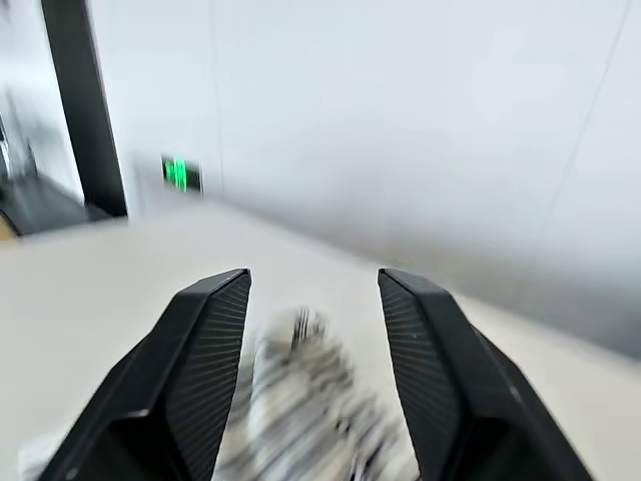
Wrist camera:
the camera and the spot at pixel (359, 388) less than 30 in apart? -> yes
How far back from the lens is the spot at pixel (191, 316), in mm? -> approximately 67 mm
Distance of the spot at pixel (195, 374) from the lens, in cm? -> approximately 6.3 cm
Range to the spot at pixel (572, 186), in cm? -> approximately 53.3 cm
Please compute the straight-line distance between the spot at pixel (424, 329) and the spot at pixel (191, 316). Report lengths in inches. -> approximately 2.0 in
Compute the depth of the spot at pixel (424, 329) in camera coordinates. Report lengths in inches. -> approximately 2.6 in
